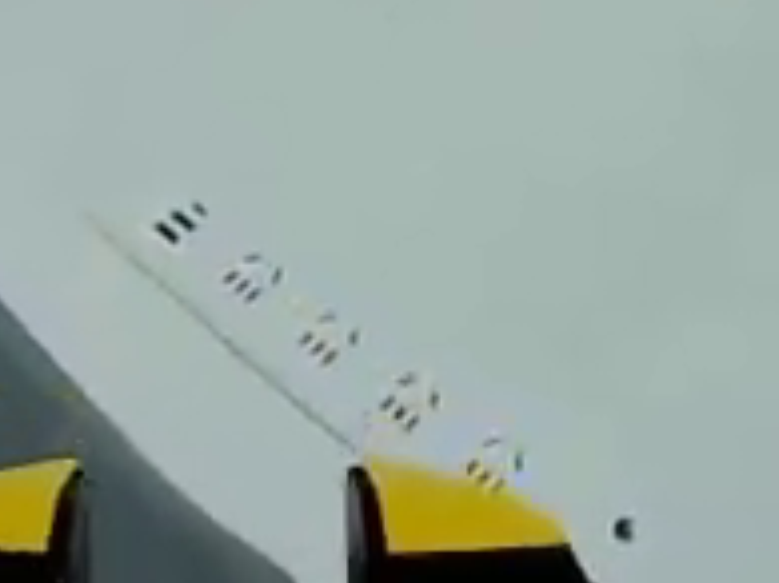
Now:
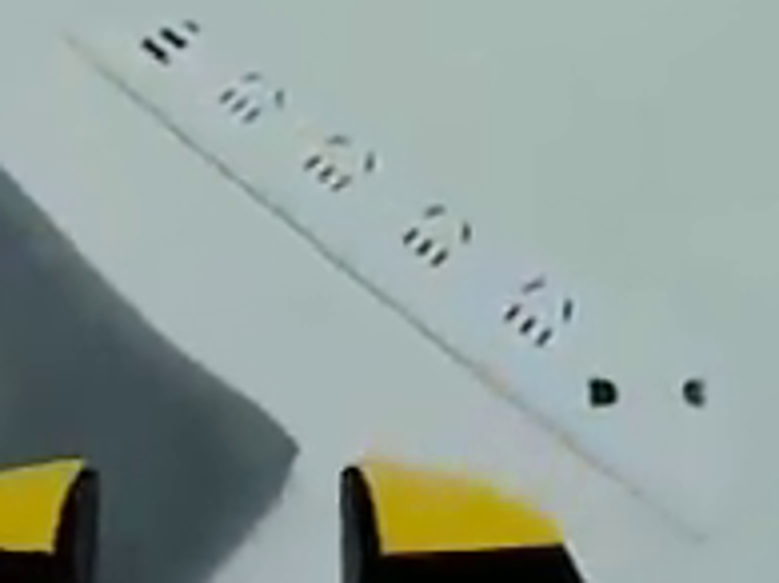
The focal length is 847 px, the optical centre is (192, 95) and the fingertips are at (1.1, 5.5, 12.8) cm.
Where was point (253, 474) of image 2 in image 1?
out of view
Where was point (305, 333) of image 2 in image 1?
[298, 490]
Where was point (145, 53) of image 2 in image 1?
[159, 236]
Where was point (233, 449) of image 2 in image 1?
out of view
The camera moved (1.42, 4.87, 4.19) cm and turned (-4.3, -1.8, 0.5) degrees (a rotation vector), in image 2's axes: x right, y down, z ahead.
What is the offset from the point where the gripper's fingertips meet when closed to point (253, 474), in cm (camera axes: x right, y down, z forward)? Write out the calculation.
Match in image 1: out of view, so can't triangulate
Depth ≈ 20.7 cm
Right of the camera ≈ 1.6 cm
Down from the camera ≈ 10.0 cm
From the fingertips = (right, down, depth) - fingertips = (1.6, 10.0, 20.7) - (1.1, 5.5, 12.8) = (0.5, 4.5, 7.9) cm
If I closed now, would that point be between the fingertips? no
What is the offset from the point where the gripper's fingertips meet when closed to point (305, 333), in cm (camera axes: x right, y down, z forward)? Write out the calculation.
Match in image 1: (298, 490)
Lens distortion: too large to triangulate
Depth ≈ 24.0 cm
Right of the camera ≈ 3.3 cm
Down from the camera ≈ 7.0 cm
From the fingertips = (right, down, depth) - fingertips = (3.3, 7.0, 24.0) - (1.1, 5.5, 12.8) = (2.2, 1.5, 11.2) cm
If I closed now, would that point be between the fingertips? no
